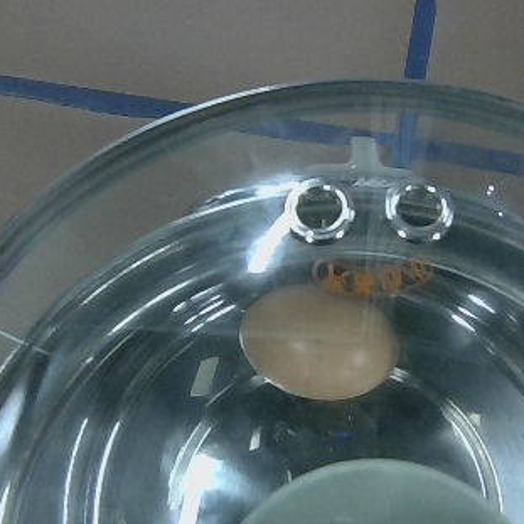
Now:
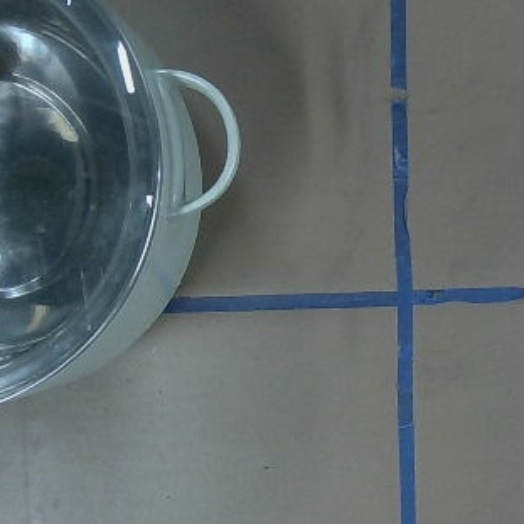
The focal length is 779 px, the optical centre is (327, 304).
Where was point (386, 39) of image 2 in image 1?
out of view
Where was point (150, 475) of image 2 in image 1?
out of view
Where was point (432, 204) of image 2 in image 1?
out of view
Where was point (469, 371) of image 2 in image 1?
out of view
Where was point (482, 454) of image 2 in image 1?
out of view
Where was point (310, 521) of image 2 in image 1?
out of view
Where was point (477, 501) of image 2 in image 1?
out of view
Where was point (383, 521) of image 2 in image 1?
out of view
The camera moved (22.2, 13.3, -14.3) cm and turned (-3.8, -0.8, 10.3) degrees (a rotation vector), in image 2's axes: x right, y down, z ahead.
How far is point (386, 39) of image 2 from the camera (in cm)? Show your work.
Same point in image 1: out of view, so can't triangulate
Depth ≈ 49.5 cm
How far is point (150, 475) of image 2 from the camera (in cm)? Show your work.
Same point in image 1: out of view, so can't triangulate
Depth ≈ 51.2 cm
